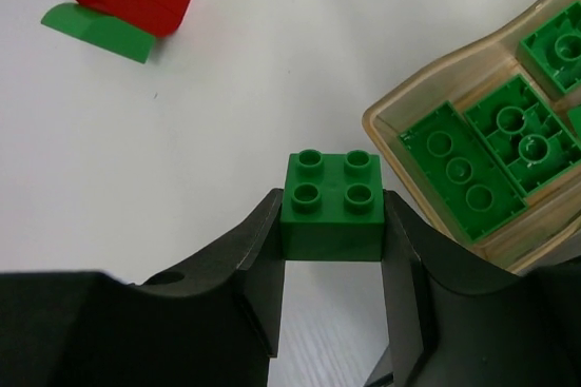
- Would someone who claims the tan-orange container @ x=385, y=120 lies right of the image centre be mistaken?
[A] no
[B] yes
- A
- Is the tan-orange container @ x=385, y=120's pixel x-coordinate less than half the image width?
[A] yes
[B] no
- B
